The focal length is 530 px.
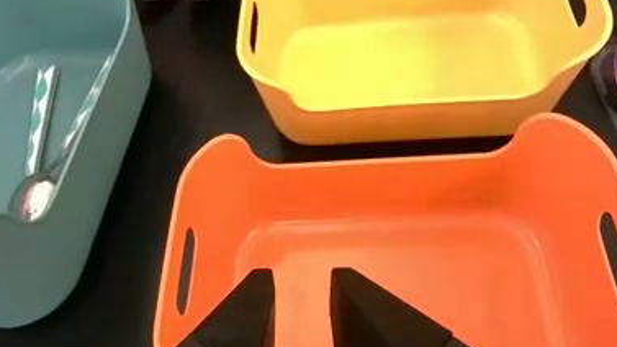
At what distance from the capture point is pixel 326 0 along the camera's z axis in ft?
1.335

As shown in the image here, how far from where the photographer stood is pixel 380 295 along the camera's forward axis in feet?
0.301

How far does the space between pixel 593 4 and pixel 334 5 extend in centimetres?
17.3

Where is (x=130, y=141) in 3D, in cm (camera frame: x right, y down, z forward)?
(-13.5, -2.4, 38.8)

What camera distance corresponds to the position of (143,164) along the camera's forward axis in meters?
0.377

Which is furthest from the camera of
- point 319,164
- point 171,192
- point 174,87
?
point 174,87

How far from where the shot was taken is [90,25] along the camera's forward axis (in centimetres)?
41.7

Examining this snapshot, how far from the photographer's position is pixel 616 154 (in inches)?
13.50

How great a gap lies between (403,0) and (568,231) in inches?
8.35

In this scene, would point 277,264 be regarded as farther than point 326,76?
No

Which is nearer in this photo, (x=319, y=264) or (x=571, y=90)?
(x=319, y=264)

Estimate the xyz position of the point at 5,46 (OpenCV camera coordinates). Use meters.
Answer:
(-0.259, -0.109, 0.430)

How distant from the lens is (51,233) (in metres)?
0.277

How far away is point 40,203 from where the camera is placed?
350 millimetres

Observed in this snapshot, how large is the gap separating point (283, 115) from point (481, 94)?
13.9 cm

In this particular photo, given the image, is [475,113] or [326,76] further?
[326,76]

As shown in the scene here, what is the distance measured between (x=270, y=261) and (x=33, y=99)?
0.845 feet

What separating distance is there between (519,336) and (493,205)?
73 mm

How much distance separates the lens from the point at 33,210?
0.350m

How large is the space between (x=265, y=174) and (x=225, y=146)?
0.033m

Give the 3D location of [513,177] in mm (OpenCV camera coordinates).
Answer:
(108, 3, 296)

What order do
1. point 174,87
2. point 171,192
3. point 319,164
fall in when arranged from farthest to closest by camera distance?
point 174,87 → point 171,192 → point 319,164

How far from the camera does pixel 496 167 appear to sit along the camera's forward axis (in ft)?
0.959
